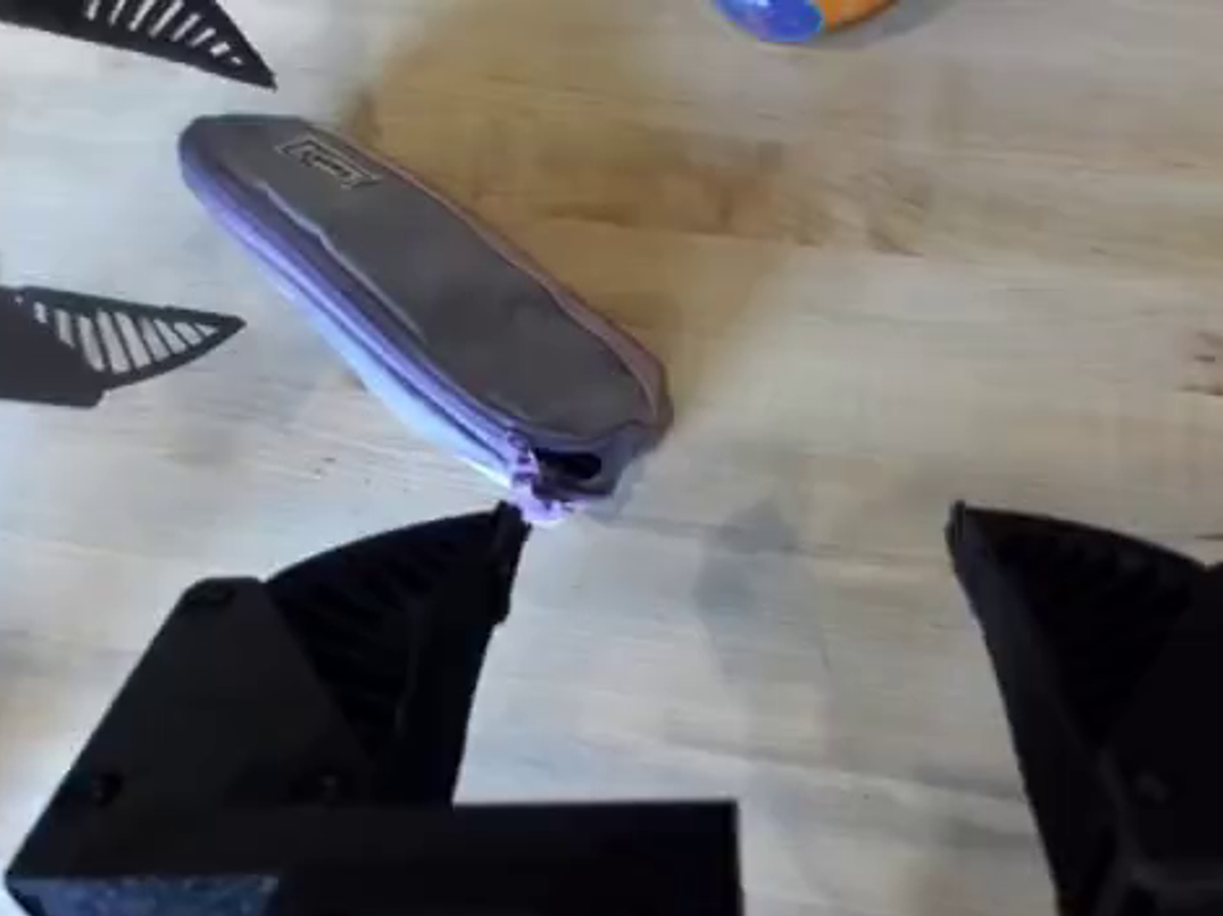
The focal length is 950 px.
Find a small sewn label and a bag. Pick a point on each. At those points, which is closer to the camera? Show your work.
Small sewn label: at (308, 147), depth ≈ 39.3 cm
Bag: at (511, 376), depth ≈ 35.5 cm
Compare the depths: 35.5 < 39.3
Closer to the camera: bag
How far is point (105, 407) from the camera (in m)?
0.465
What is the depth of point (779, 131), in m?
0.435
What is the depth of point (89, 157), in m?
0.480
